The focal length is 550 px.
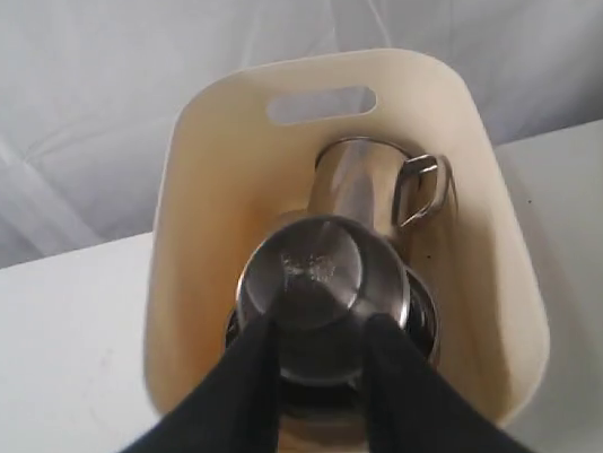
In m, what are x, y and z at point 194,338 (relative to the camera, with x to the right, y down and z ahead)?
(-0.058, 0.061, 0.308)

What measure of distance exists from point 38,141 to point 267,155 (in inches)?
8.20

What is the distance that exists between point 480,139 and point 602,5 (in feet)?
0.831

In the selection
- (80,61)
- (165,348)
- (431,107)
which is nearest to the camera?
(165,348)

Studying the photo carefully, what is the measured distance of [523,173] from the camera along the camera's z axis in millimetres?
457

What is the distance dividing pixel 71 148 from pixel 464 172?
336mm

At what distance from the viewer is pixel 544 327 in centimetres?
23.0

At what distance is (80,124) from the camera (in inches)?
18.39

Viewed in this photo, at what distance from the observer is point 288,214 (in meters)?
0.452

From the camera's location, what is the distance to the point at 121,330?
0.435 m

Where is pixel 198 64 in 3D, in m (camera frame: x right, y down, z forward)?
(-0.081, -0.127, 0.437)

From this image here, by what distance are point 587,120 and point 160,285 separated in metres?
0.460

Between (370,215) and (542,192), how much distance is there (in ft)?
0.544

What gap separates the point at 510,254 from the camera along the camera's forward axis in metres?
0.266

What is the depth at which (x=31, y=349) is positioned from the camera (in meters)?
0.439

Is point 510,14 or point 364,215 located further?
point 510,14

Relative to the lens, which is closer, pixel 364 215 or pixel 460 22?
pixel 364 215

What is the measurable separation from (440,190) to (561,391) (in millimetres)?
148

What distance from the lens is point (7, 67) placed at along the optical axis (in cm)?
41.5

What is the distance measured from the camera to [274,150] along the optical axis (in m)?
0.406

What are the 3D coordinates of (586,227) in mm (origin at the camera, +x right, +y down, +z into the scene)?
(215, 1, 419)

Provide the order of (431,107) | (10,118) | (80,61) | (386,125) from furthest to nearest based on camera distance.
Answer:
(10,118)
(80,61)
(386,125)
(431,107)

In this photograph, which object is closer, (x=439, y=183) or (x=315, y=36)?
(x=439, y=183)
